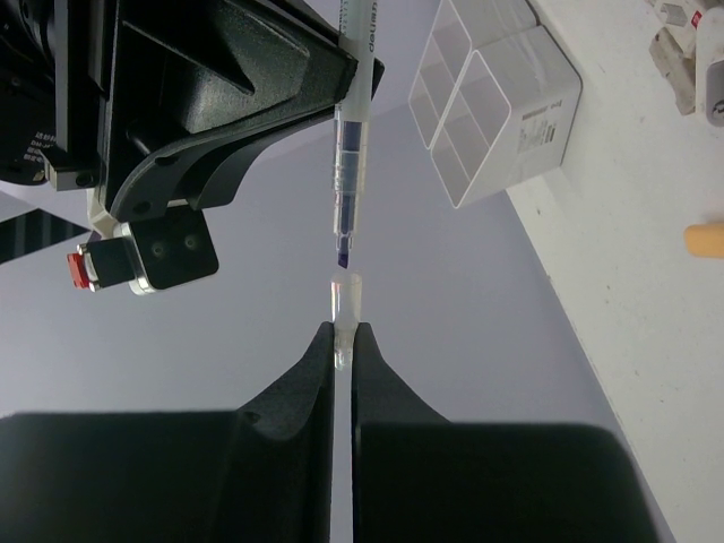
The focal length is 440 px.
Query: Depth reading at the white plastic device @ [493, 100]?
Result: roughly 18.7 in
